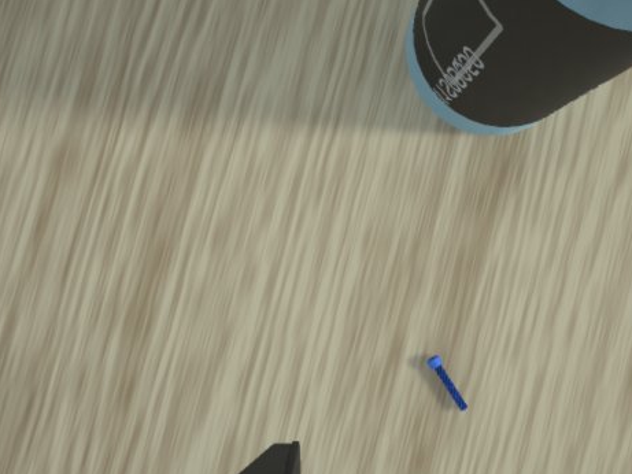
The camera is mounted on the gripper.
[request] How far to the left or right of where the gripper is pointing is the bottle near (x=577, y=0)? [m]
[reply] The lateral shift required before the jaws line up with the bottle near (x=577, y=0) is 0.010 m right.
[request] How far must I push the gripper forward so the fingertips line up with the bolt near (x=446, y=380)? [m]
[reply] Moving straight along its axis, the tool tip reaches the level of the bolt near (x=446, y=380) after 0.089 m.
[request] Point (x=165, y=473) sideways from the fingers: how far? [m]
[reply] The lateral shift required before the jaws line up with point (x=165, y=473) is 0.092 m left.
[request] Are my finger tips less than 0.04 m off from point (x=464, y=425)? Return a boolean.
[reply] false
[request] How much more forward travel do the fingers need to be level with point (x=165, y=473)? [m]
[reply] Along the gripper's pointing direction, point (x=165, y=473) lies ahead of the fingertips by 0.079 m.
